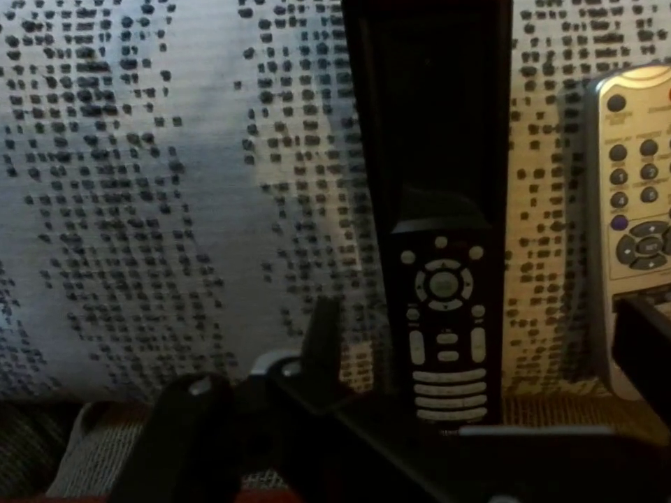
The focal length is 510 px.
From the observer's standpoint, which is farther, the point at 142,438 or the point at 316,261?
the point at 316,261

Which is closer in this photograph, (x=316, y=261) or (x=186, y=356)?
(x=316, y=261)

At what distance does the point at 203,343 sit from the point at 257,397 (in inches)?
7.18

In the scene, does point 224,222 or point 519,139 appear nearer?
point 519,139

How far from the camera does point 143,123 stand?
9.61 inches

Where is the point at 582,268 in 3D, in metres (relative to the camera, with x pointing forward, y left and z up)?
(0.247, -0.124, -0.009)

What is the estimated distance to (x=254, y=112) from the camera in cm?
23.4

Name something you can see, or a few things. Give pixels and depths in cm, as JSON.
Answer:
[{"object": "silver remote", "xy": [648, 165], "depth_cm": 21.2}, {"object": "black remote", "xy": [440, 140], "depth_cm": 20.4}]

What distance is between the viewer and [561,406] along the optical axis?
1.054ft

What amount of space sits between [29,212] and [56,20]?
0.305 feet

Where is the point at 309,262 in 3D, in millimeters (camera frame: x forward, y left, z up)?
(254, 13, -5)

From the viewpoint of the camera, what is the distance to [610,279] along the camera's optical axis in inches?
9.00

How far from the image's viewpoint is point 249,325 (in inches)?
10.85

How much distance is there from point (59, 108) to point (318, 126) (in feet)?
0.400

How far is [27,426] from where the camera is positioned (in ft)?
1.397

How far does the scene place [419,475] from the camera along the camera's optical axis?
0.075 metres

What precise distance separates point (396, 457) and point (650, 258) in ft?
0.655

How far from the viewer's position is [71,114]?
250 millimetres
